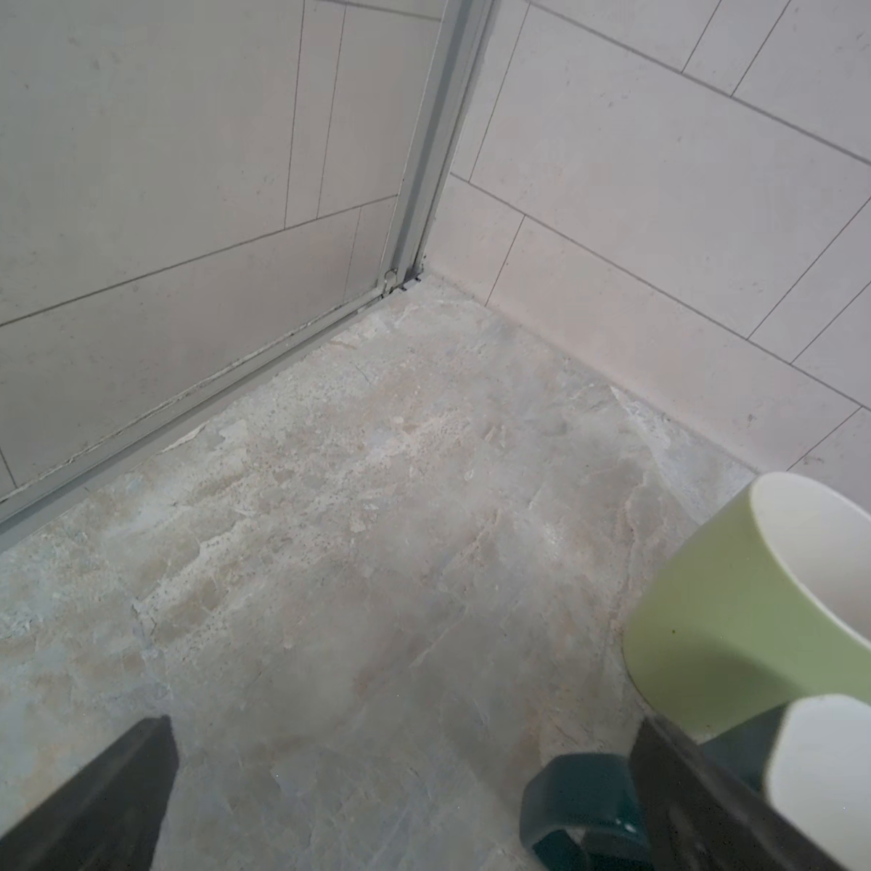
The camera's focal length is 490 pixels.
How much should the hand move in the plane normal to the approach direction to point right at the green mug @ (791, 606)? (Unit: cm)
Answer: right 13.4 / down 3.2
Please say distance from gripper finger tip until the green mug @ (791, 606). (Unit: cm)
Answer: 15.4
